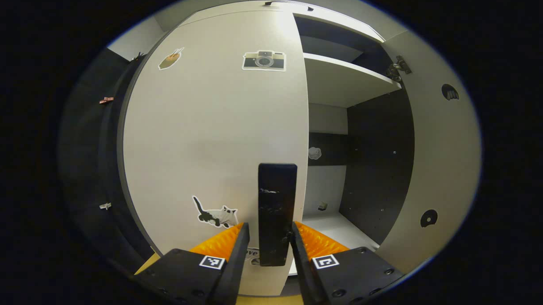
camera to the sticker seen at [252, 252] distance pls
In cm, please.
Answer:
14.6
The spot at [188, 107] is how far from the camera? In cm, please.
Answer:
13.3
If I drew a straight line from the spot at [292, 217] to the sticker seen at [252, 252], how long would it be? In cm, please.
Answer:
10.7
Please report the distance between the lens and the spot at [292, 217]. In cm, please.
Answer:
11.1
So how far away from us is the spot at [264, 228] in this picture? In cm, please.
Answer:
11.2
Judging from the image, how far is the spot at [209, 252] from the spot at [264, 228]? In cm, please.
Answer:
5.6
quick q: the spot at [199, 162] farther from cam than the spot at [209, 252]?
Answer:
Yes.
